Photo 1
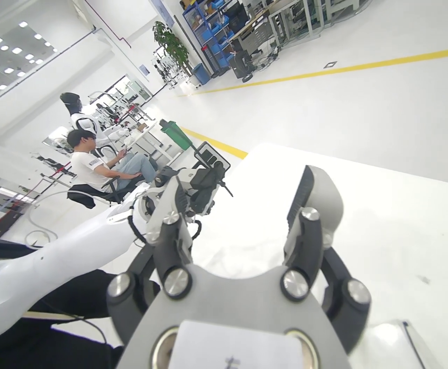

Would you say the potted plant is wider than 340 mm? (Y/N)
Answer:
Y
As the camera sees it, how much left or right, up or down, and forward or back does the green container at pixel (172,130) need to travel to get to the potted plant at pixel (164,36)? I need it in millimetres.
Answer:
left by 1022 / up by 3155 / forward by 1915
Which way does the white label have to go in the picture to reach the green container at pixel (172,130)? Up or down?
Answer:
up
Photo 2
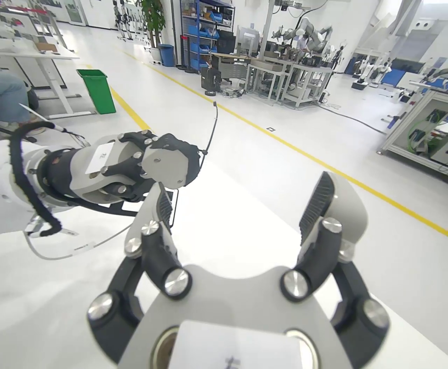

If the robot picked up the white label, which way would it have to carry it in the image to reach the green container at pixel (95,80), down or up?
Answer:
up
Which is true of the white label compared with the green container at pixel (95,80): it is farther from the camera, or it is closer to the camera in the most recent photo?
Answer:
closer
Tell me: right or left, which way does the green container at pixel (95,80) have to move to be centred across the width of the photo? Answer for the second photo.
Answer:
right
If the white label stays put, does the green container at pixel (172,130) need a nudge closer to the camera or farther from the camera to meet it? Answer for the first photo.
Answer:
closer
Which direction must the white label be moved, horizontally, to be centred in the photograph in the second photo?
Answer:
right
